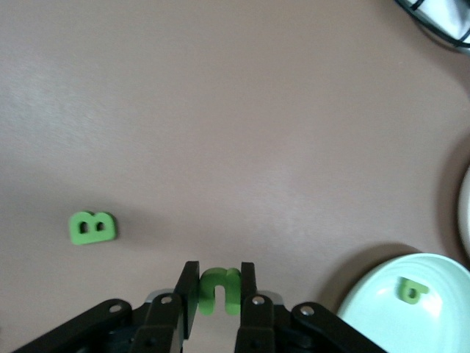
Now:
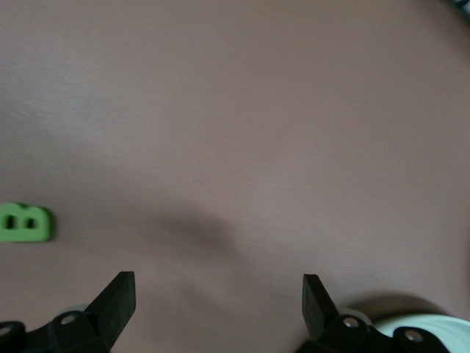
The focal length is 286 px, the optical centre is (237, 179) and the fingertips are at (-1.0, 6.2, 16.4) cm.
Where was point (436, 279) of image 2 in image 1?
[411, 228]
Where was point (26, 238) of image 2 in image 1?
[98, 239]
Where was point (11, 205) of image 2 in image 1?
[82, 213]
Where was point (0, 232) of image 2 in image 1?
[77, 236]
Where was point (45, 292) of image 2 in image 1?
[118, 281]
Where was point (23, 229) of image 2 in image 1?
[95, 232]
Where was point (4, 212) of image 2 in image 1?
[77, 220]
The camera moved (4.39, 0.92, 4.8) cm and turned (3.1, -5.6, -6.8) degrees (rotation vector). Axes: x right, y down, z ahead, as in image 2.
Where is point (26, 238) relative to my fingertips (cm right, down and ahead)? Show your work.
In image 1: (98, 239)
Lens distortion: small
Corrected for the turn = (98, 239) rotated by (-3.1, 5.6, 6.8) degrees = (123, 238)
Shift in x = 123 - 26 = 97 px
Pixels from centre = 123 - 237 = -114 px
Depth = (focal length · move right - pixels from centre · move ahead) / shift = (286 · 4.39 - (-114) · 4.8) / 97 = (1255.54 - (-547.2)) / 97 = 1802.74 / 97 = 18.6 cm
Right of the camera ≈ -13.9 cm
Down from the camera ≈ 3.9 cm
From the fingertips = (right, down, depth) - fingertips = (-13.9, 3.9, 18.6) - (-1.0, 6.2, 16.4) = (-12.9, -2.3, 2.2) cm
Would the fingertips close on that exact spot? no
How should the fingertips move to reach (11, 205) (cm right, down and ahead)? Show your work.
In image 1: (82, 213)
Lens distortion: small
Corrected for the turn = (82, 213) rotated by (-3.1, 5.6, 6.8) degrees = (112, 211)
Shift in x = 112 - 11 = 101 px
Pixels from centre = 112 - 237 = -125 px
Depth = (focal length · move right - pixels from centre · move ahead) / shift = (286 · 4.39 - (-125) · 4.8) / 101 = (1255.54 - (-600)) / 101 = 1855.54 / 101 = 18.4 cm
Right of the camera ≈ -14.7 cm
Down from the camera ≈ 1.7 cm
From the fingertips = (right, down, depth) - fingertips = (-14.7, 1.7, 18.4) - (-1.0, 6.2, 16.4) = (-13.7, -4.5, 2.0) cm
Would the fingertips close on that exact spot? no
